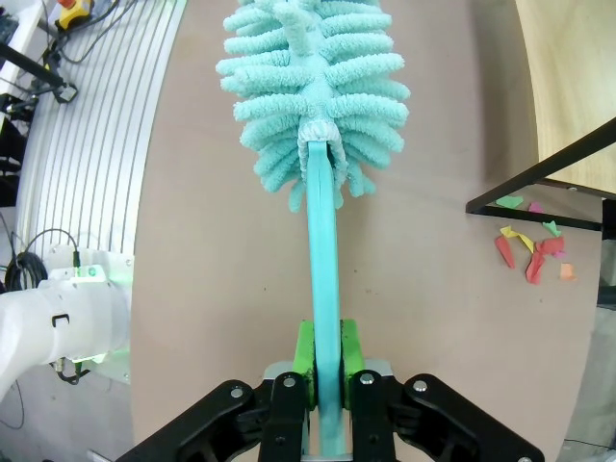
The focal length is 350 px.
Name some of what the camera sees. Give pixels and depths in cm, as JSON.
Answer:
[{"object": "flat teal handle", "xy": [322, 290], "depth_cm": 11.8}]

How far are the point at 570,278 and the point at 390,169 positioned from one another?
0.761ft

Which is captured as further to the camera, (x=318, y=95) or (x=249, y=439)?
(x=318, y=95)

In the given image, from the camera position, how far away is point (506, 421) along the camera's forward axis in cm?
29.9

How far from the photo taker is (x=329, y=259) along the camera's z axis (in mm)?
119

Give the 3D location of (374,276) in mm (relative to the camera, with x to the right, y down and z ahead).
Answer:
(79, 37, 355)

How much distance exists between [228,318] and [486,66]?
423 millimetres

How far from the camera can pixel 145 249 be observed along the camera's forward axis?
43.7cm

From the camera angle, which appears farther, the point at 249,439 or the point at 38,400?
the point at 38,400

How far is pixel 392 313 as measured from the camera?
34.7 centimetres

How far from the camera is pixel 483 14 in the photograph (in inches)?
13.16

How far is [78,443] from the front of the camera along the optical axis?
3.415ft

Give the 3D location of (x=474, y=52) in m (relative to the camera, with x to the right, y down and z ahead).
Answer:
(0.208, -0.222, 0.337)

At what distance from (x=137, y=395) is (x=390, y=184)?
43.5 cm

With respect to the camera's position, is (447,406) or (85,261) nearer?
(447,406)

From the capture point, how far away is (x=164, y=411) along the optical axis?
417 millimetres

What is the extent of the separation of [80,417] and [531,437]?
4.595ft

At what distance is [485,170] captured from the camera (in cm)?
32.9
